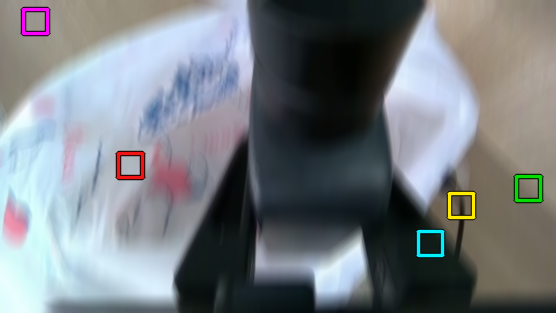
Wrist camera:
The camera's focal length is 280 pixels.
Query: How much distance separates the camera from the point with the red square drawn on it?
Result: 281 mm.
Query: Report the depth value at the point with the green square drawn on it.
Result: 322 mm.
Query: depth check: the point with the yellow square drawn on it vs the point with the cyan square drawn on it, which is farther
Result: The point with the yellow square drawn on it.
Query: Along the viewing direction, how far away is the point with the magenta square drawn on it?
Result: 336 mm.
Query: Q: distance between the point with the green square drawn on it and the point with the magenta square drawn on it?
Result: 605 mm.
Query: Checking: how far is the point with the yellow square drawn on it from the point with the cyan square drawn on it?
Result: 286 mm.
